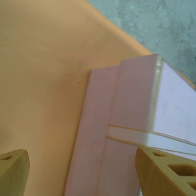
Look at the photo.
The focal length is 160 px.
(1) sideways + vertical offset from gripper axis to the paper at (130, 102)
Solution: 3.5 cm to the right / 2.0 cm up
(2) Is the gift box at (130, 123) at a distance of less than 9 cm from the tips of the gripper fingers?
Solution: Yes
(3) The paper at (130, 102): still ahead of the fingertips after they advance 7 cm in the direction they face?
Solution: No
